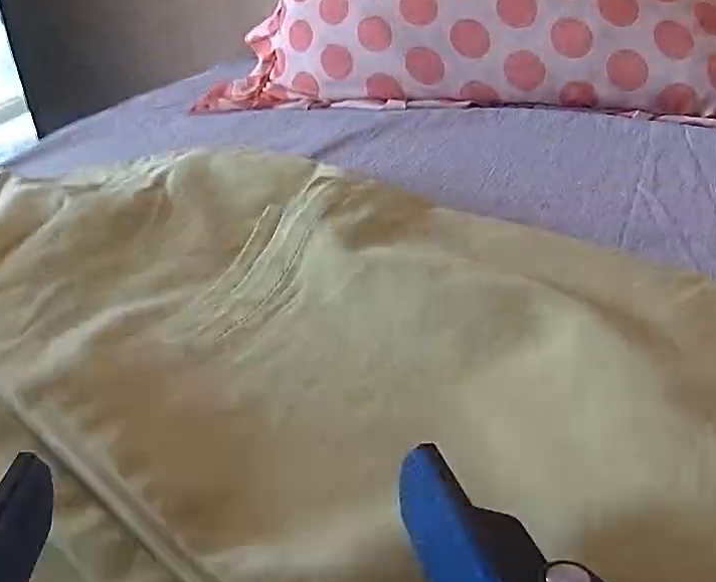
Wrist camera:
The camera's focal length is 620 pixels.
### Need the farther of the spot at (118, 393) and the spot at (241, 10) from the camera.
The more distant is the spot at (241, 10).

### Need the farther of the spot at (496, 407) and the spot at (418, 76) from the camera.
The more distant is the spot at (418, 76).

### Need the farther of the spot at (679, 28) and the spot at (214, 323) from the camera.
The more distant is the spot at (679, 28).

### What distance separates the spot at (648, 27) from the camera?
The spot at (648, 27) sits about 35.2 cm away.

